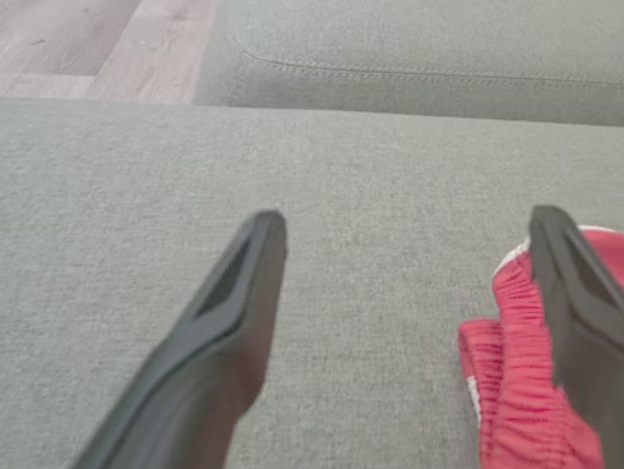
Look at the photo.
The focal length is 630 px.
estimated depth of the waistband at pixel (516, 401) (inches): 6.4
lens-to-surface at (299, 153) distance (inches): 13.6
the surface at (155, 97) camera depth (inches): 45.3
